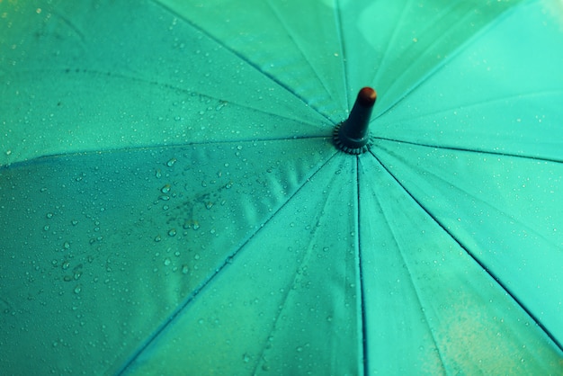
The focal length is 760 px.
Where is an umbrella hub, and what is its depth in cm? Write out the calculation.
Location: (356, 124)
Edges: (345, 152), (370, 87)
Size in pixels = √((370 − 345)² + (152 − 87)²) = 70 px
Real size ≈ 5.5 cm
Depth = focal length × real size / size in pixels = 760 × 5.5 / 70 = 59.7 cm
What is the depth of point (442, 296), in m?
0.618
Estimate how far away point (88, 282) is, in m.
0.600
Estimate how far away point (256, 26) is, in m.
0.703
